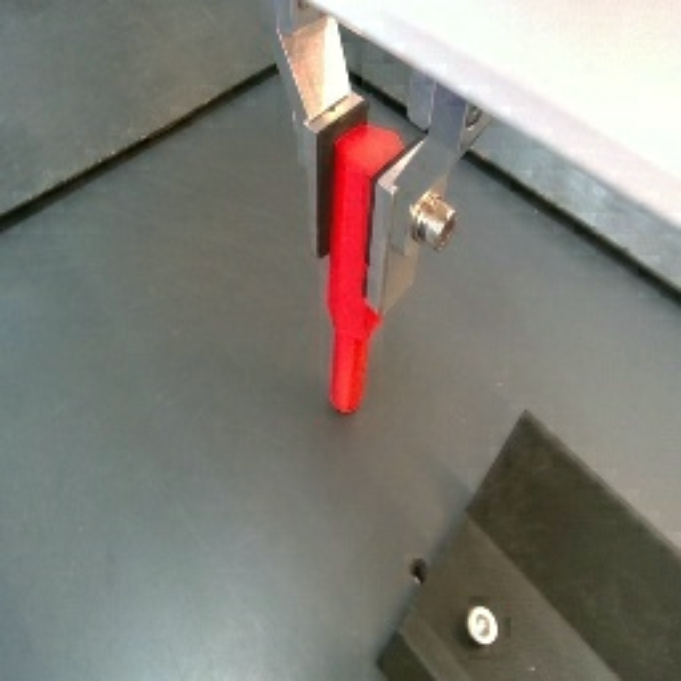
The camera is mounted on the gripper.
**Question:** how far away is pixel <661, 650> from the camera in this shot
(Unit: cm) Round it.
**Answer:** About 14 cm

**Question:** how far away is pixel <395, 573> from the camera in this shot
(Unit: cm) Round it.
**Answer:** About 17 cm

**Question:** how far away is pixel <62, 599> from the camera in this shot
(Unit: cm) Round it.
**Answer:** About 16 cm

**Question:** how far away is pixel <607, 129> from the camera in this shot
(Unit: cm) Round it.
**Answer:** About 6 cm

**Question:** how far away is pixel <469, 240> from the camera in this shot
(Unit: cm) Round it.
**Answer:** About 26 cm

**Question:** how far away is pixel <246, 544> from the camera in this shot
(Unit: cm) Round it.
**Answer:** About 17 cm

